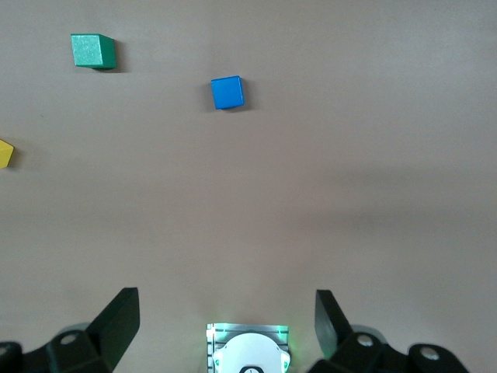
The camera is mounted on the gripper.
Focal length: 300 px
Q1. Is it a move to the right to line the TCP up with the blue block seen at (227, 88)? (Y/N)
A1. N

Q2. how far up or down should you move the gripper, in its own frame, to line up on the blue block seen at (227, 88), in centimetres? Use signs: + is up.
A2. 18

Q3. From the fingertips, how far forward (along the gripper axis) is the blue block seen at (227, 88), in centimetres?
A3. 36

